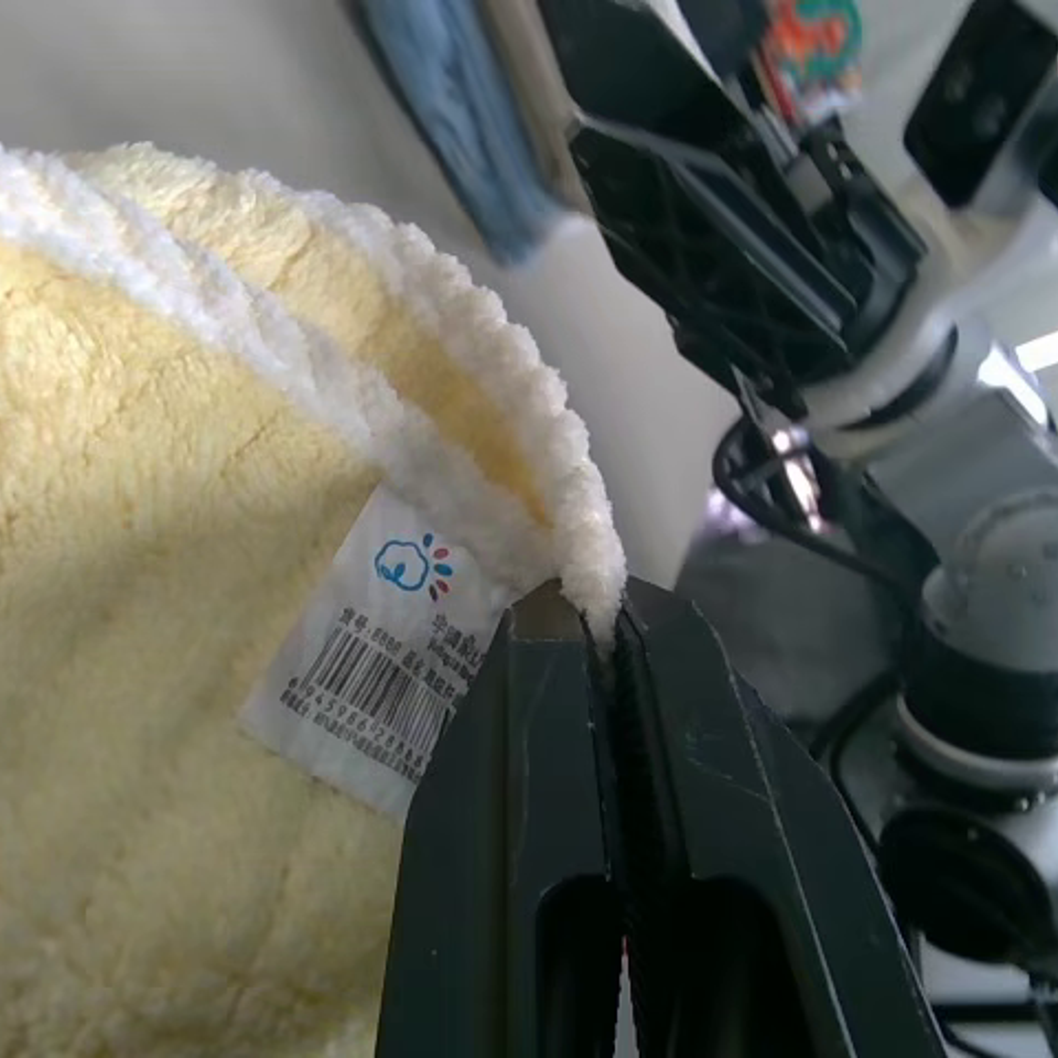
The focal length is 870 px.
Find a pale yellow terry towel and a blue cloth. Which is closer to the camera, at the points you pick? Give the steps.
Pale yellow terry towel: at (95, 452), depth ≈ 9.9 cm
Blue cloth: at (433, 42), depth ≈ 31.8 cm
Compare the depths: 9.9 < 31.8
Closer: pale yellow terry towel
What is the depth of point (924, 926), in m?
0.320
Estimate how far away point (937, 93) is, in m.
0.201
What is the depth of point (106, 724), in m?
0.090
